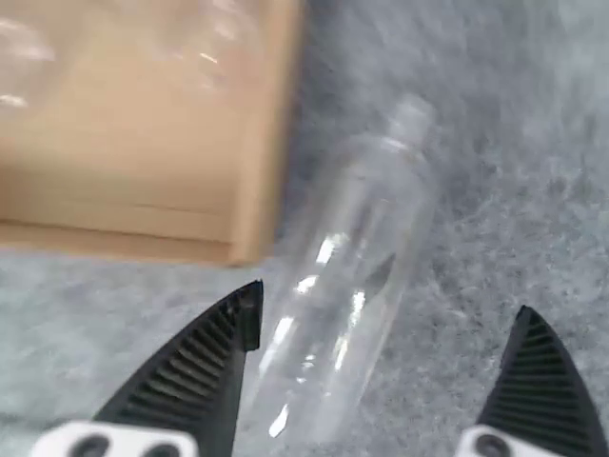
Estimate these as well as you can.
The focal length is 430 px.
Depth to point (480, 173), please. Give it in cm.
approximately 16.1 centimetres
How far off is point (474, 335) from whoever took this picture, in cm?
approximately 16.3 centimetres
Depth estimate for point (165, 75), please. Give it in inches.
approximately 6.9 inches
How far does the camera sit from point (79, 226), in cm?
approximately 17.6 centimetres
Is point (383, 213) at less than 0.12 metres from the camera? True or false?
false
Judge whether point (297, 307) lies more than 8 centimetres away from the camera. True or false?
true
